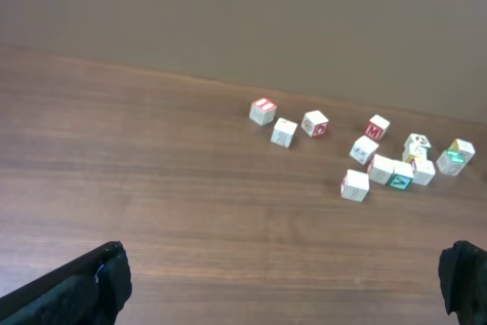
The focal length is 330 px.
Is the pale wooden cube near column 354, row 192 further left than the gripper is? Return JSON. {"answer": false}
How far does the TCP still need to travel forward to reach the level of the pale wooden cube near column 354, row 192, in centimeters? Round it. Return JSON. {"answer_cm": 31}
